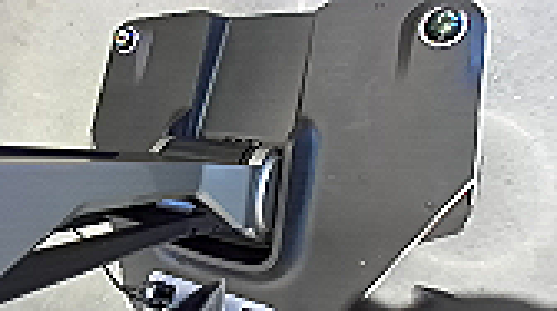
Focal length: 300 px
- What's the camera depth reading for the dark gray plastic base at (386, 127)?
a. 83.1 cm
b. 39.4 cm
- b. 39.4 cm
